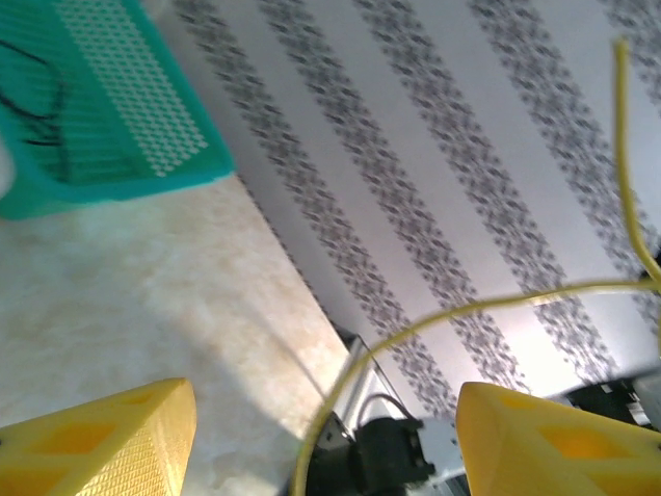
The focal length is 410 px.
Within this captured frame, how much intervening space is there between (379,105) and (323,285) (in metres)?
0.342

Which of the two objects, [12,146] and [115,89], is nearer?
[12,146]

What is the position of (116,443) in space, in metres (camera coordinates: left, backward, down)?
(0.034, -0.063, 0.031)

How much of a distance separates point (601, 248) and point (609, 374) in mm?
224

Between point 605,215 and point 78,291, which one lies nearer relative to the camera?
point 78,291

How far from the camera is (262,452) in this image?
18.18 inches

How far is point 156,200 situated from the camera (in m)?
0.514

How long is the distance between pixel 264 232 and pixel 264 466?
36.4 cm

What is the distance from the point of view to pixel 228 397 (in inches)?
18.05

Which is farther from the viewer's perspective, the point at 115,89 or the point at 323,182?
the point at 323,182

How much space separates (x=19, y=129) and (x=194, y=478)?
0.379m

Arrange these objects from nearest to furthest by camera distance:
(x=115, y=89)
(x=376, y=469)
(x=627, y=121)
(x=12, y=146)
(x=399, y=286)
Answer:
(x=12, y=146) < (x=376, y=469) < (x=115, y=89) < (x=627, y=121) < (x=399, y=286)

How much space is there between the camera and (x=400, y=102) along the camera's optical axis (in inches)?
26.07

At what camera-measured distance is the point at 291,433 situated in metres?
0.516

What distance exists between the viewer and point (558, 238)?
0.650 meters

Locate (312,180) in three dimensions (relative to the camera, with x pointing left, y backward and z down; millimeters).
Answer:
(33, -743, -122)

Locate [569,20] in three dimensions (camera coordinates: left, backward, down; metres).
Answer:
(-0.328, -0.566, -0.313)

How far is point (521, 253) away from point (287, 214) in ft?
1.356

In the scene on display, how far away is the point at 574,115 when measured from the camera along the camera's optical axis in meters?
0.596

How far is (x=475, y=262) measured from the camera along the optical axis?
698 mm

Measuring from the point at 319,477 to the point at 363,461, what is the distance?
0.229ft

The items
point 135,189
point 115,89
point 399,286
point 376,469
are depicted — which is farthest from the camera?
point 399,286

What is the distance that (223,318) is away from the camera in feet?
1.688
